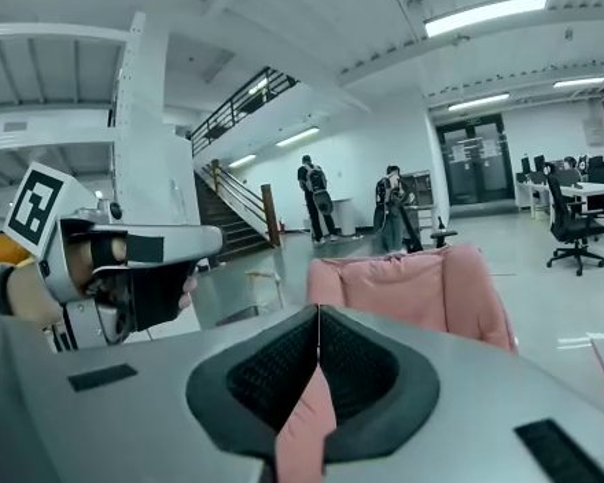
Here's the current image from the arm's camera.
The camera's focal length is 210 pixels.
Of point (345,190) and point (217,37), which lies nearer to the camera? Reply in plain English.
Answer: Between point (217,37) and point (345,190), the nearer to the camera turns out to be point (217,37).
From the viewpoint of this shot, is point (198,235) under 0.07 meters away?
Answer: no
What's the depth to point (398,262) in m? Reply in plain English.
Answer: Point (398,262) appears at a camera distance of 0.69 meters.
